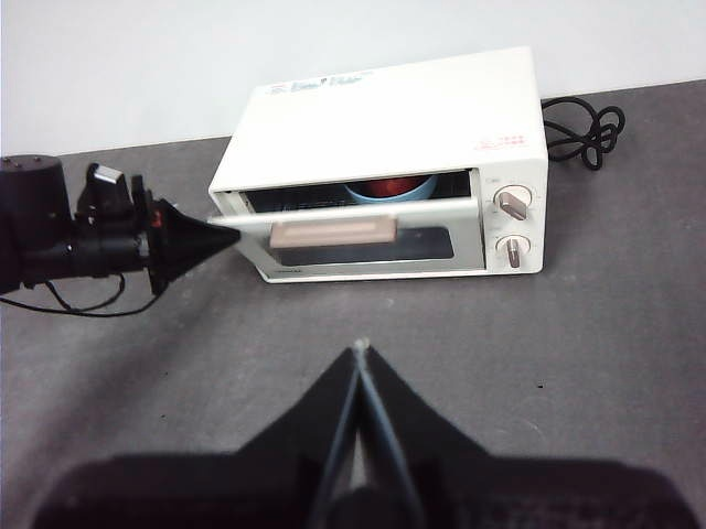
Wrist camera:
From where this photo was taken, how far away is point (x=430, y=39) in cm?
Along the camera's viewing axis, point (x=430, y=39) is 79 cm out.
Which of the two, point (x=39, y=131) or point (x=250, y=328), is further from the camera?
Of point (x=39, y=131) and point (x=250, y=328), the more remote from the camera is point (x=39, y=131).
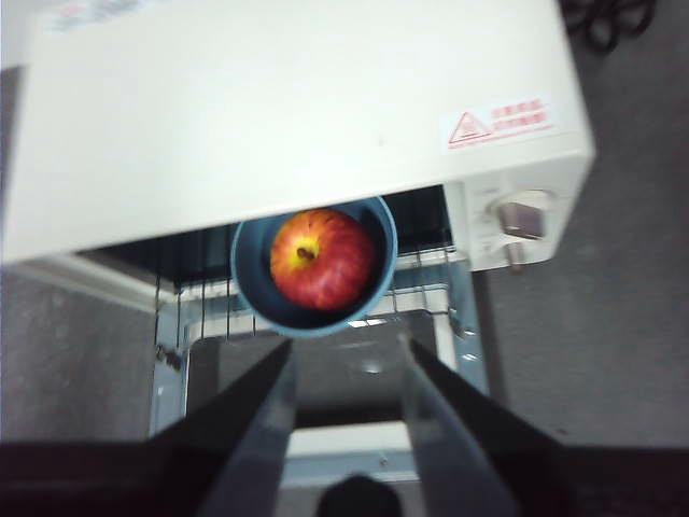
From where this photo was taken, how far away is point (x=610, y=32) in cm?
Along the camera's viewing axis, point (x=610, y=32) is 46 cm out.
Which of the two, point (x=248, y=268) or point (x=179, y=201), is further from the camera?
Of point (x=248, y=268) and point (x=179, y=201), the more remote from the camera is point (x=248, y=268).
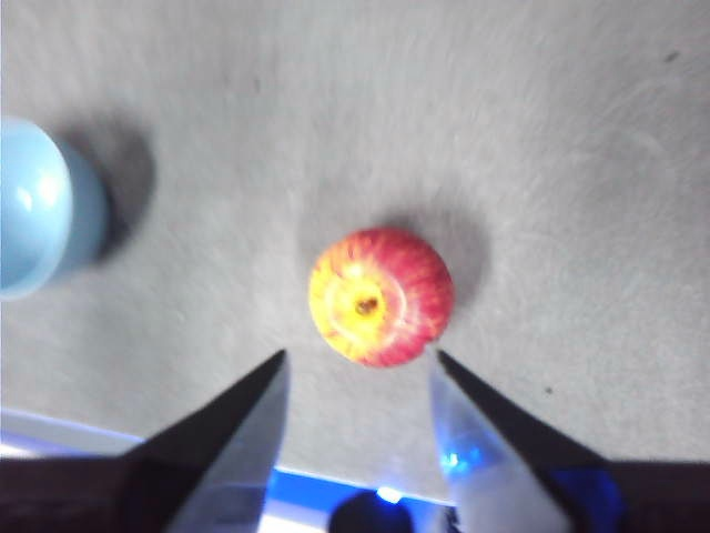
From where this photo was taken, how far away is point (x=175, y=451) in cm?
Along the camera's viewing axis, point (x=175, y=451) is 8 cm out.
Which of the two, point (x=538, y=210) or point (x=242, y=488), is further from the camera?
Of point (x=538, y=210) and point (x=242, y=488), the more remote from the camera is point (x=538, y=210).
